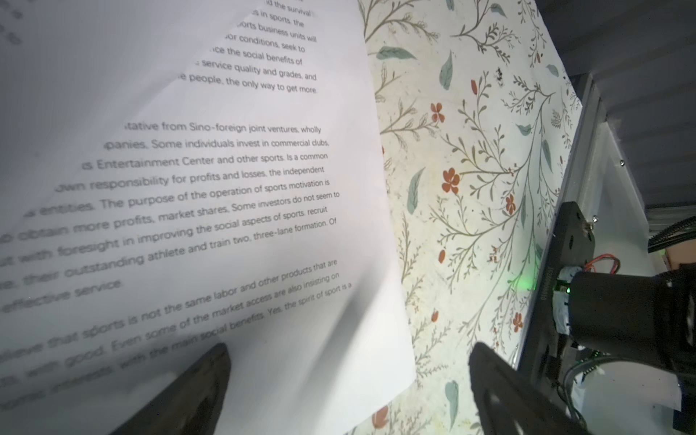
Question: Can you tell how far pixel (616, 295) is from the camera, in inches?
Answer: The depth is 7.5 in.

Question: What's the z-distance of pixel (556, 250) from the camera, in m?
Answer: Somewhere near 0.236 m.

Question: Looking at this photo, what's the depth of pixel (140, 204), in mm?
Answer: I'd say 87 mm.

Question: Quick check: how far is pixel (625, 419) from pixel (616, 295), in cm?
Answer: Somewhere around 25.7 cm.

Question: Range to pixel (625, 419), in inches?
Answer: Somewhere near 12.1 in.

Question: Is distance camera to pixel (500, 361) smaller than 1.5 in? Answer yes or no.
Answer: No.

